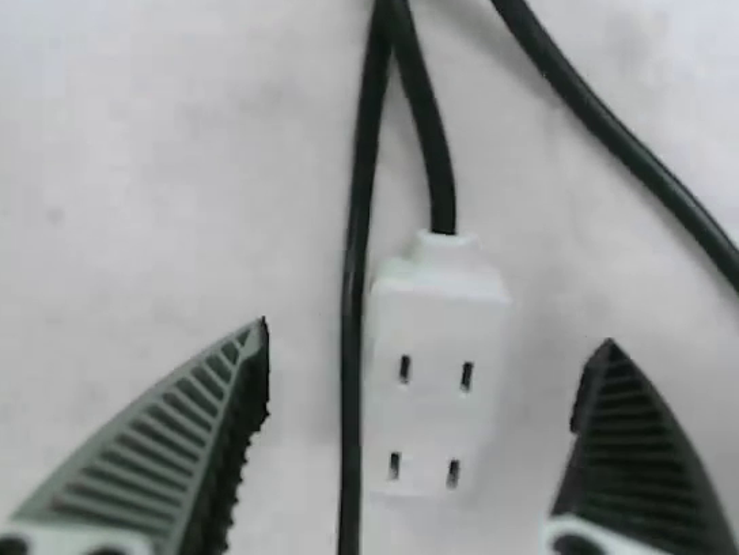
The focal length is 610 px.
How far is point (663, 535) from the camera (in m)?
0.08
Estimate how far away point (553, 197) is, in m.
0.13
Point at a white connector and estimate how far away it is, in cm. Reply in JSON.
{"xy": [438, 302], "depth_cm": 12.3}
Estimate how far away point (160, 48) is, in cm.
13.4
